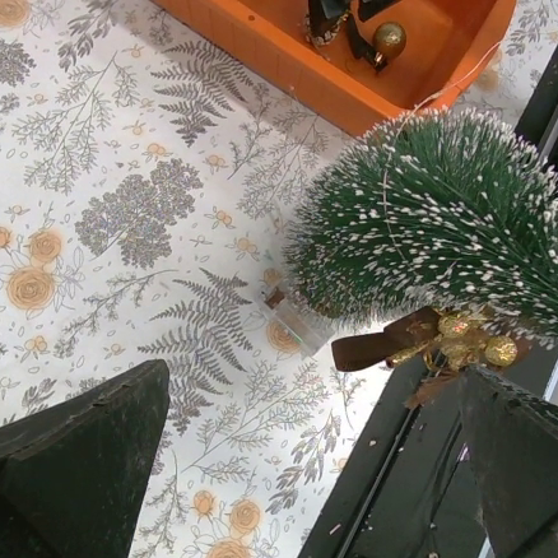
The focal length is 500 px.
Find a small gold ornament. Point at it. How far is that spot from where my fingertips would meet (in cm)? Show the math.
Where the fingertips would meet: pixel (310, 375), depth ≈ 14.9 cm
Small gold ornament: pixel (389, 37), depth ≈ 54.3 cm
Ahead = object depth - fingertip depth = 54.3 - 14.9 = 39.4 cm
Right of the fingertips ≈ 8.2 cm
Down from the fingertips ≈ -32.0 cm
Straight-line distance = √(ahead² + right² + down²) = √(39.4² + 8.2² + (-32.0)²) = 51.4 cm
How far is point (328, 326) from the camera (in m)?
0.493
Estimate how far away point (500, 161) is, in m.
0.159
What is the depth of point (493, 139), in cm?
16.6
